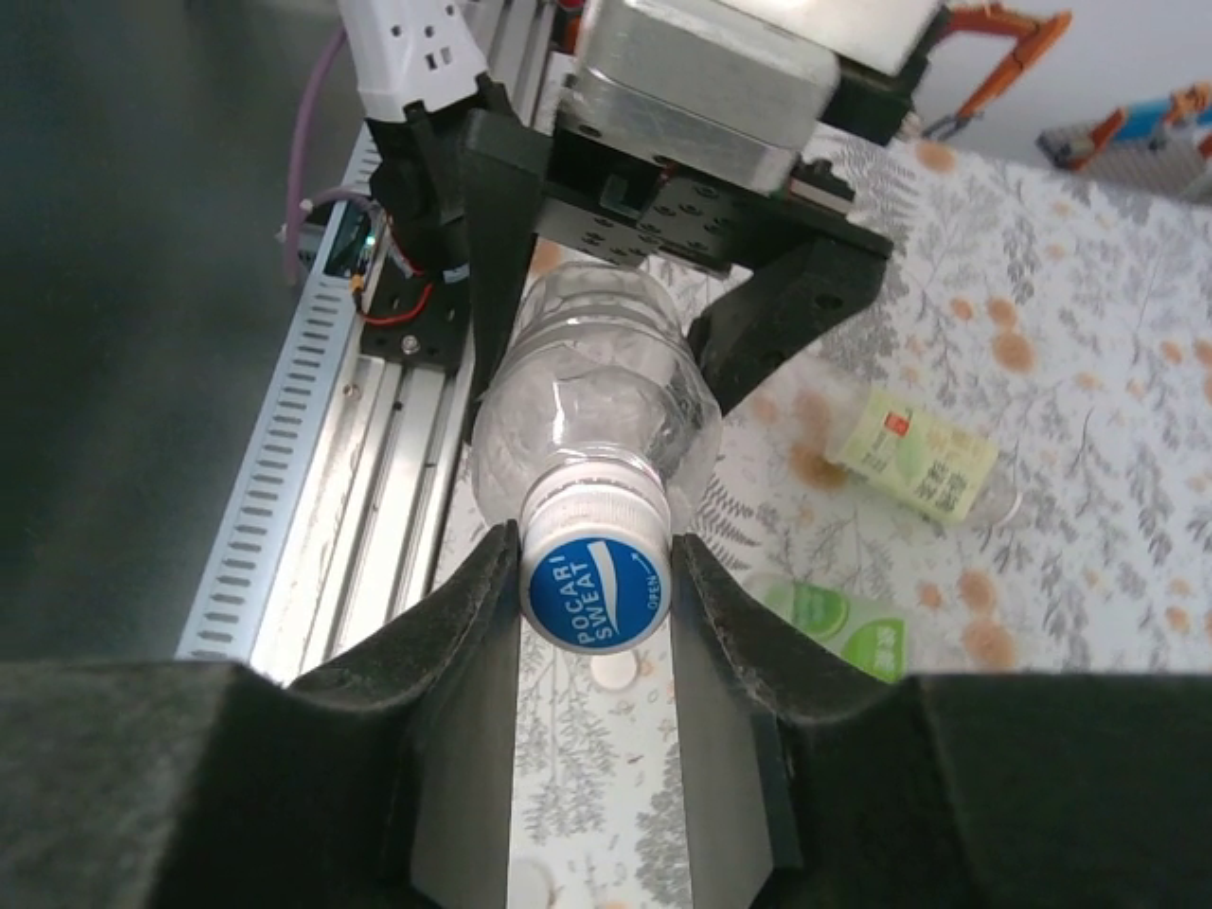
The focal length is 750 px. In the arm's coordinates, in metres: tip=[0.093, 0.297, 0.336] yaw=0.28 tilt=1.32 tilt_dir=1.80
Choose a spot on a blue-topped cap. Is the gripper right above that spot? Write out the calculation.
Blue-topped cap: pixel (595, 584)
Where the gripper would land: (601, 547)
Offset right in the image ≈ -0.002 m
Offset up in the image ≈ -0.010 m
Image right, in the arm's axes = (cos(yaw), sin(yaw)) = (cos(0.28), sin(0.28)) = (0.961, 0.276)
Image up, in the arm's axes = (-sin(yaw), cos(yaw)) = (-0.276, 0.961)
Move = offset right × image right + offset up × image up = -0.002 × (0.961, 0.276) + (-0.010) × (-0.276, 0.961) = (0.001, -0.010) m
Goal = tip + move = (0.093, 0.297) + (0.001, -0.010) = (0.094, 0.287) m
Distance to move = √(0.001² + (-0.010)²) = 0.010 m
Lined up (within 0.02 m)? 0.010 < 0.02, so yes
